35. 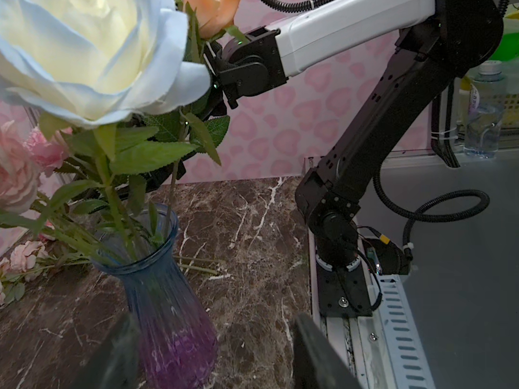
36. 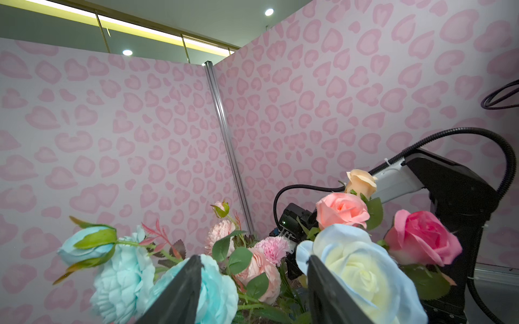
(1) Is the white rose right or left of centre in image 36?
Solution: Right
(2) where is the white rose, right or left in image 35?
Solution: Left
